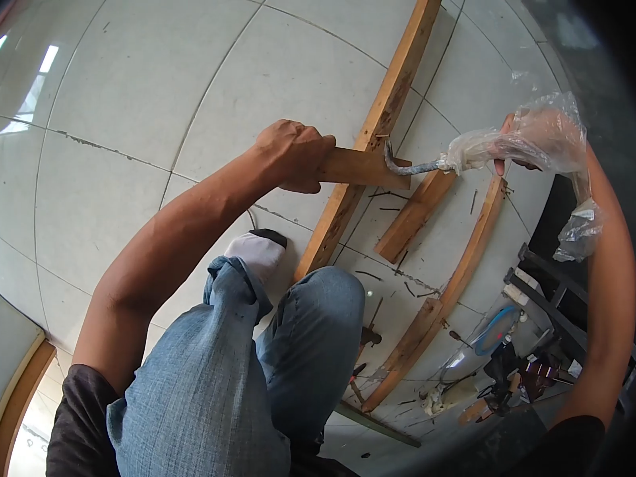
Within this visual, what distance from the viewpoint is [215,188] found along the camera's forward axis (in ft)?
0.782

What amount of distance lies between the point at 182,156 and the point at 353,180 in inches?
12.62

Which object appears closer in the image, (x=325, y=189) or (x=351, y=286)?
(x=351, y=286)

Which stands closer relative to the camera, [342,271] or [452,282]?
[342,271]

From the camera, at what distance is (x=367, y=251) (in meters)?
0.577

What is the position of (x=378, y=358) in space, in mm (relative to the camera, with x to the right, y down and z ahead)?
(217, 401, 751)

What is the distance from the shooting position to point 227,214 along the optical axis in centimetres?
25.0

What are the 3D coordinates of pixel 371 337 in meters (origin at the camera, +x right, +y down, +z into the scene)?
(0.163, 0.285, 0.668)

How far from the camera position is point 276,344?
39.2 centimetres

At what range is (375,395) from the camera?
840 millimetres

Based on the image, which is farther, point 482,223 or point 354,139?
point 482,223

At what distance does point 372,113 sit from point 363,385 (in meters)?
0.884

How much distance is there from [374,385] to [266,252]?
729mm

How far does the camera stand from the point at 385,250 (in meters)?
0.546

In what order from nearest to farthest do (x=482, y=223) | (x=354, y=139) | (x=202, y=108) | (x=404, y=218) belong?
(x=202, y=108)
(x=354, y=139)
(x=404, y=218)
(x=482, y=223)

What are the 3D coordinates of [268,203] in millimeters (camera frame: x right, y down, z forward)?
(-96, -71, 477)

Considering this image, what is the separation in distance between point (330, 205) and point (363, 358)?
0.540m

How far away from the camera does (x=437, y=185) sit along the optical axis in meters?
0.514

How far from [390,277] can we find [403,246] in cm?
10.6

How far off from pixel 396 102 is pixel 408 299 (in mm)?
526

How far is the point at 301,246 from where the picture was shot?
1.728 ft

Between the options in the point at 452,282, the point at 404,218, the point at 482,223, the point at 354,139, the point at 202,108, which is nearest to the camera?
the point at 202,108

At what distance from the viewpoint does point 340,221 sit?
0.476 m
